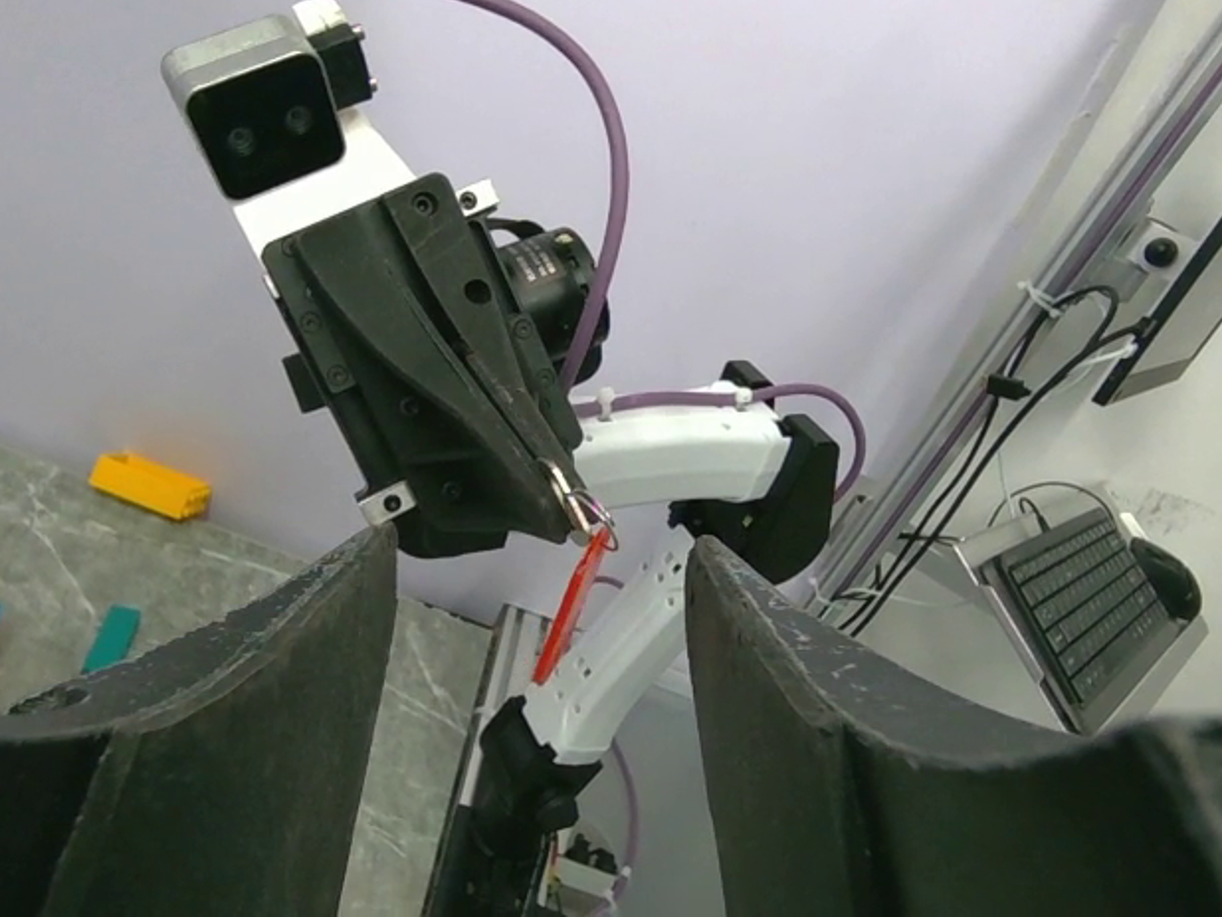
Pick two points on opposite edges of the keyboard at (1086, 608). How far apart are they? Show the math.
Physical size ≈ 14.3 cm
Edge pixels: (1042, 534), (1132, 685)
Size in pixels = √((1132 − 1042)² + (685 − 534)²) = 176 px
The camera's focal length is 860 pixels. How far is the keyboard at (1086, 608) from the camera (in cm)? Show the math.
Depth = focal length × physical size ÷ size in pixels = 860 × 14.3 ÷ 176 = 69.9 cm
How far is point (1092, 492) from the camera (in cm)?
94.8
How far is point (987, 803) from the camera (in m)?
0.045
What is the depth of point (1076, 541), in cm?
79.7
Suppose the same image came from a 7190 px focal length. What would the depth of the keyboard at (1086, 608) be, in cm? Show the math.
Depth = focal length × physical size ÷ size in pixels = 7190 × 14.3 ÷ 176 = 584.2 cm
